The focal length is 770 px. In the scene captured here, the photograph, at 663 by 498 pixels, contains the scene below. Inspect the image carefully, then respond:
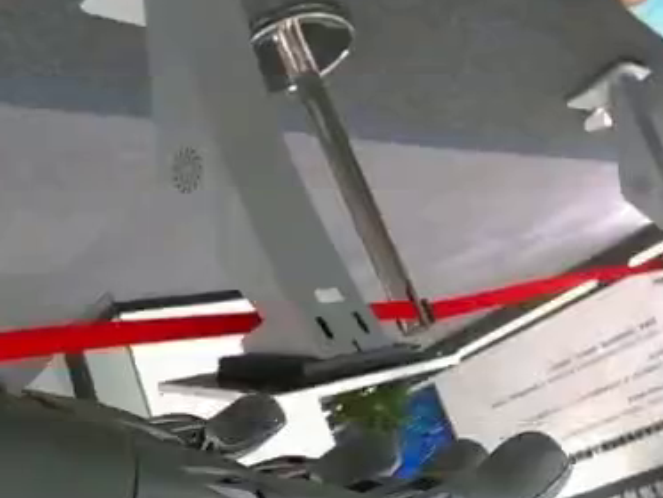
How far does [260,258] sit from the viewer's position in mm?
1384

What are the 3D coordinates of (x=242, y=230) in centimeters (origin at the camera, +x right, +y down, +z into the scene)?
(-15.8, -3.3, 140.7)

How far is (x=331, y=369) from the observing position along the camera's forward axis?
127.6cm

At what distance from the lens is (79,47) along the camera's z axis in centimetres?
190.1

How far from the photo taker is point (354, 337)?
1.386 m

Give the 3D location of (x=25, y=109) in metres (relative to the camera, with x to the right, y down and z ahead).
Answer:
(-0.792, -0.363, 2.050)

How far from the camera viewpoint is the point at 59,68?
195.1 centimetres

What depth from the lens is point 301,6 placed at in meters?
2.048

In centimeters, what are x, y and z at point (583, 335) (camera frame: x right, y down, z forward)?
(233.7, 79.8, 697.0)

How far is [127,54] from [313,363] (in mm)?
1104

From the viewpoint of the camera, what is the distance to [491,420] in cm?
782.0

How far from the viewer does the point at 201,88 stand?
149.1cm

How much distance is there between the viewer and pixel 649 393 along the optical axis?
654.3cm
